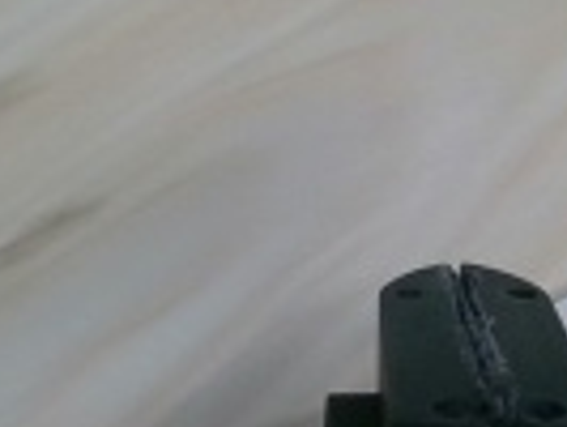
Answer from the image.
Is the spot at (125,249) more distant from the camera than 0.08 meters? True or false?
true
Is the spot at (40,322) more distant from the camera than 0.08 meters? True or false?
true
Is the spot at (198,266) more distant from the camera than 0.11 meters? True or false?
true
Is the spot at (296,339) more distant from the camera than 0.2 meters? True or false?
false
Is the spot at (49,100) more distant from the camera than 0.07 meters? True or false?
true
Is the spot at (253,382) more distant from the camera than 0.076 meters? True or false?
true
